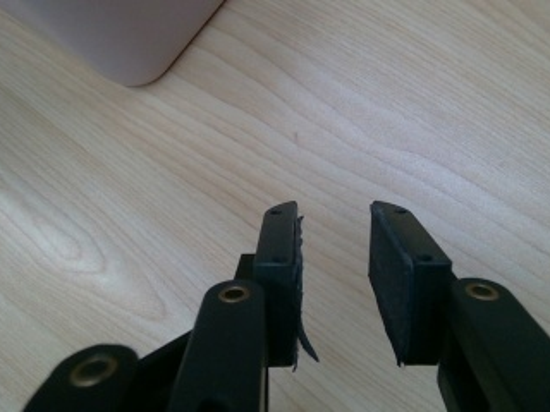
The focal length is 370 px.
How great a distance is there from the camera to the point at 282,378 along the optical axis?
15.9cm

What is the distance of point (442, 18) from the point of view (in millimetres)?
185

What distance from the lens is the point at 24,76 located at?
204mm

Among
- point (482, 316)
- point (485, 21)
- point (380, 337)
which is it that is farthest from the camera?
point (485, 21)

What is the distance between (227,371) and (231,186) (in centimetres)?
13.2

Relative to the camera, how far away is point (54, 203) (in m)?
0.187

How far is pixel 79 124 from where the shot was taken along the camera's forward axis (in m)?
0.195

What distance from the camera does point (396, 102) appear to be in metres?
0.179

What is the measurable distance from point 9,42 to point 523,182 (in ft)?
0.891

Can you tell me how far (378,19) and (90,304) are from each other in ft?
0.648

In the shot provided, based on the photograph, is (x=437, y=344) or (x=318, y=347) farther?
(x=318, y=347)

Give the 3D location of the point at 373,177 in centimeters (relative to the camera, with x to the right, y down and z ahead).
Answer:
(4.7, -1.3, 17.3)

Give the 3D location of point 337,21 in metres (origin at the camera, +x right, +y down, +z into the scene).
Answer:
(0.033, -0.096, 0.192)

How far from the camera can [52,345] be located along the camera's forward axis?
173 mm

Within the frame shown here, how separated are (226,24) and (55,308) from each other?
0.161m

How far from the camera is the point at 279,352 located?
0.256 ft

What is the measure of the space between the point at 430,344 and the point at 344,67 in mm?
149

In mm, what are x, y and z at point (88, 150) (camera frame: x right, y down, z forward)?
(-92, -28, 191)

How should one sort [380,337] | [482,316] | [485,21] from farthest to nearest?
[485,21]
[380,337]
[482,316]

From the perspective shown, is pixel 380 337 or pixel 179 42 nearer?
pixel 380 337

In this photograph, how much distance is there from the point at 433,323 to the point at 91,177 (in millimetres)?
171

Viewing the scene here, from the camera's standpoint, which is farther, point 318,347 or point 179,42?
point 179,42

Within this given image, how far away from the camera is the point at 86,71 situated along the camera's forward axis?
0.201 m
